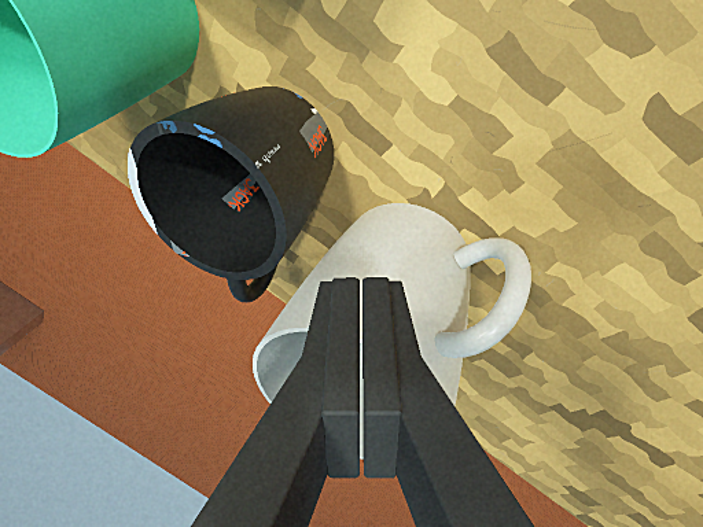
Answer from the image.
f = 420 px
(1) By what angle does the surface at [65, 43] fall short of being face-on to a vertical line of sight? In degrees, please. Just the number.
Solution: 89
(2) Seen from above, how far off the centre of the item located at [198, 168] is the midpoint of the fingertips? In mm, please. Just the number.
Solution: 93
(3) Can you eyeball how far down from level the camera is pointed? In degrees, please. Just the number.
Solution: 47
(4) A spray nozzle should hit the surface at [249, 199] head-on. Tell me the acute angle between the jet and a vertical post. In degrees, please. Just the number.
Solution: 82
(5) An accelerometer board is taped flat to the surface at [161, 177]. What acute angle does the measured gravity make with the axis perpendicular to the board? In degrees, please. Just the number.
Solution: 87
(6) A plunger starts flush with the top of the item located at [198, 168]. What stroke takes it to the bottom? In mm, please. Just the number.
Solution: 72
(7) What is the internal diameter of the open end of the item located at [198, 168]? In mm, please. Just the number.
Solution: 70
